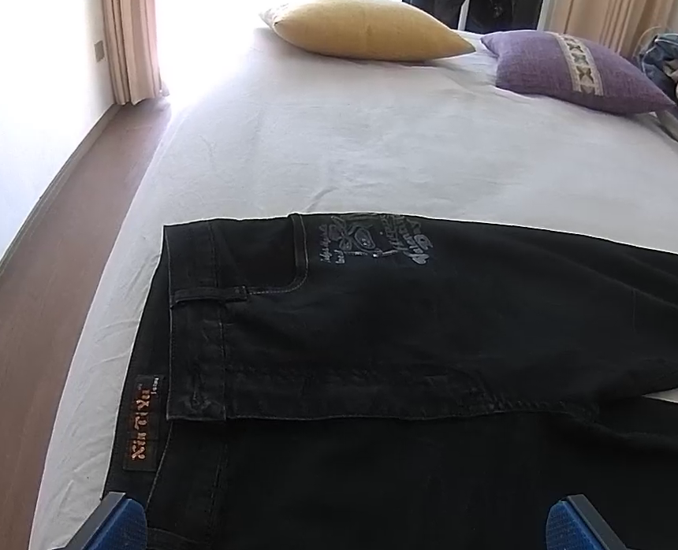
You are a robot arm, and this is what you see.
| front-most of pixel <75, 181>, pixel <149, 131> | Pixel <75, 181>. |
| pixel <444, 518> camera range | 24 cm. |
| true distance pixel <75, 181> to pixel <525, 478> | 193 cm. |
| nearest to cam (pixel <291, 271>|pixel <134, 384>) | Pixel <134, 384>. |
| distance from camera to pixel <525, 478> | 26 cm. |
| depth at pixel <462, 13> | 197 cm. |
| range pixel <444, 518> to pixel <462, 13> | 226 cm. |
